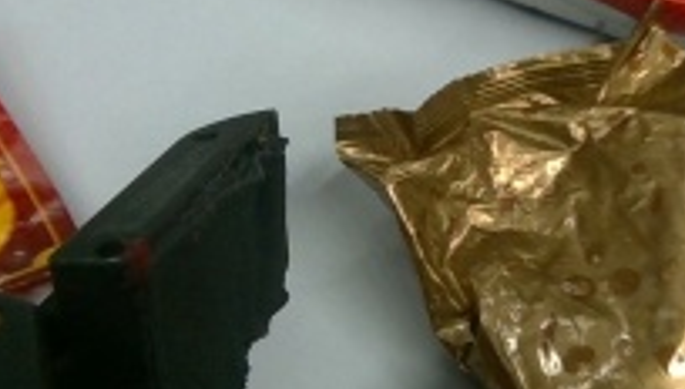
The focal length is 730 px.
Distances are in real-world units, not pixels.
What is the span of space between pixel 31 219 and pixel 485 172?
0.296 feet

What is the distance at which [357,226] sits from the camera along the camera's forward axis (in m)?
0.171

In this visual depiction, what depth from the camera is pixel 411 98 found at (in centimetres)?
18.7

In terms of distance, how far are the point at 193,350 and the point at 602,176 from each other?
99 millimetres

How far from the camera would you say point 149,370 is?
72 mm

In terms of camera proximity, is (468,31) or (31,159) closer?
(31,159)

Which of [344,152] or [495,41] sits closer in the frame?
[344,152]

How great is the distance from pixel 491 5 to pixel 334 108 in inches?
2.28

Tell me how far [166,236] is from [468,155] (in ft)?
0.286

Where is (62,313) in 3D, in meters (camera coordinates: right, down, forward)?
(-0.024, 0.010, 0.072)

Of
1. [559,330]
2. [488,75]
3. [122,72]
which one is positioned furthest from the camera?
[122,72]

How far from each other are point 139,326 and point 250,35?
135mm

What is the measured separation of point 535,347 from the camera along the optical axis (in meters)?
0.134

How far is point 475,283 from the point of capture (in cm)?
14.0

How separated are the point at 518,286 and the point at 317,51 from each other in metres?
0.087

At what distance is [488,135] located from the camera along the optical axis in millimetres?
151

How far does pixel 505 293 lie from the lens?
0.138 meters

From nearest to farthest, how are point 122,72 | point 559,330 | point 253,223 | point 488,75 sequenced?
point 253,223 → point 559,330 → point 488,75 → point 122,72

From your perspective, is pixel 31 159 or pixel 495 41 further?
pixel 495 41

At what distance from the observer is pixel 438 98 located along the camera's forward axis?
15.5cm

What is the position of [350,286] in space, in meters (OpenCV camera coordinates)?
(0.003, 0.020, 0.164)

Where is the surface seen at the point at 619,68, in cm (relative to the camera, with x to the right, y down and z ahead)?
(6.4, -2.9, 15.8)

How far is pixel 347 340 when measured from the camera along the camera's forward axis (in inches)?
6.27
